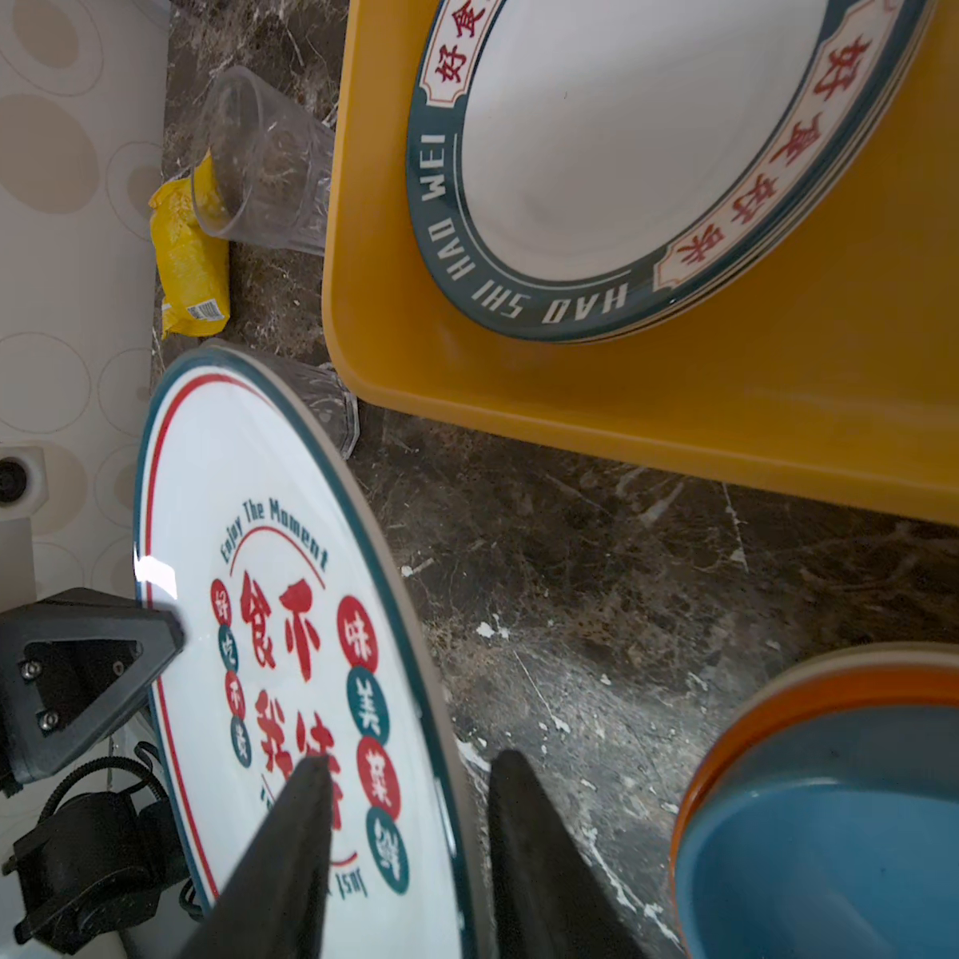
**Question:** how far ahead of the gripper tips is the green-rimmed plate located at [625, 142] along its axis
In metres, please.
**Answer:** 0.181 metres.

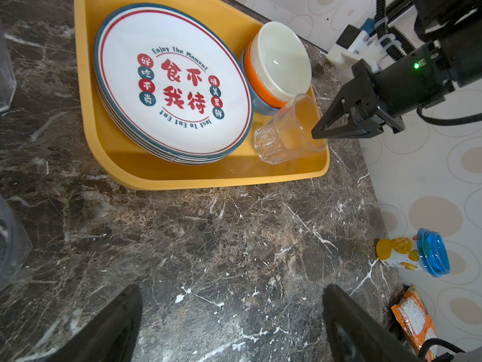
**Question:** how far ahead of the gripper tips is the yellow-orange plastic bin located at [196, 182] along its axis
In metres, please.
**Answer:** 0.116 metres.

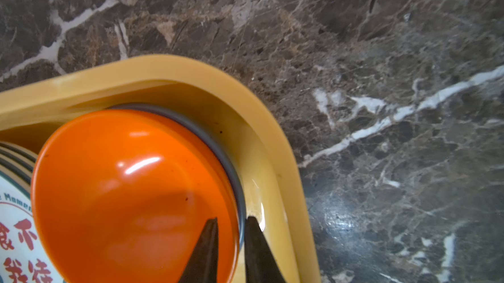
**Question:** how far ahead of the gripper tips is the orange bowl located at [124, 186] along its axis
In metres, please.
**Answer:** 0.029 metres.

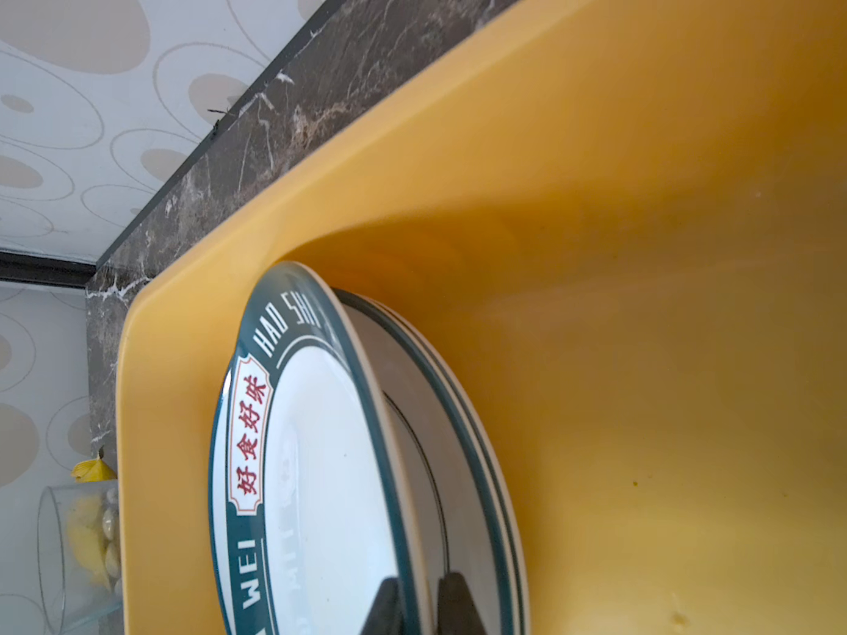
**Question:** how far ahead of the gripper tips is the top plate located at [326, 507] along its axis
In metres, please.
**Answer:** 0.071 metres.

